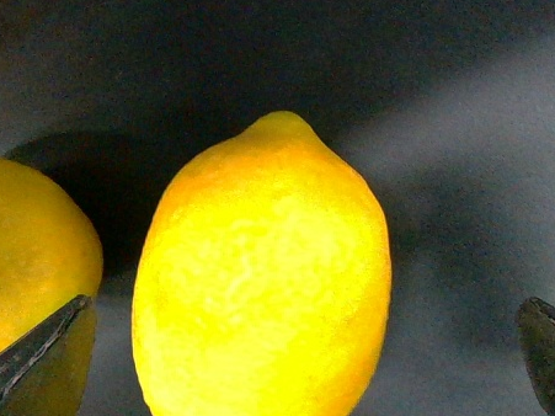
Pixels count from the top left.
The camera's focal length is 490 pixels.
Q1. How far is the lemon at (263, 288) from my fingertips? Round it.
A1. about 1 cm

